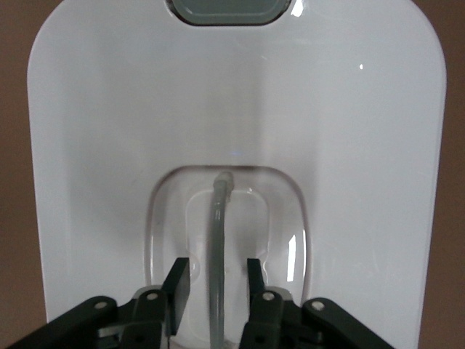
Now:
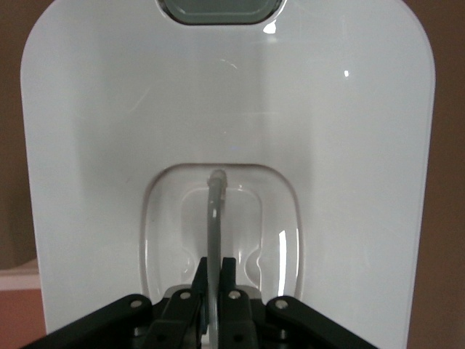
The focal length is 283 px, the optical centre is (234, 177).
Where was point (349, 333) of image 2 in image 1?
on the gripper
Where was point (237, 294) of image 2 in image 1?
on the gripper
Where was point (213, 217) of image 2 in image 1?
moved
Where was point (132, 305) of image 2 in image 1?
on the gripper
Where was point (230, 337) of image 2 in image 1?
on the gripper
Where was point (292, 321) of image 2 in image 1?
on the gripper
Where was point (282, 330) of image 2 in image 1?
on the gripper
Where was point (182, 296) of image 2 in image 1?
on the gripper
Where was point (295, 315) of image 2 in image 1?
on the gripper
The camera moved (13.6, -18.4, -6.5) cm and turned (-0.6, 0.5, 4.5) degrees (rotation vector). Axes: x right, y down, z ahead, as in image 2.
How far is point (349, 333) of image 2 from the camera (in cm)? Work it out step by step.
Match in image 1: it moves with the camera, so can't triangulate
Depth ≈ 9.4 cm
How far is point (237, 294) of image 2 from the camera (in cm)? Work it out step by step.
Match in image 1: it moves with the camera, so can't triangulate
Depth ≈ 11.8 cm
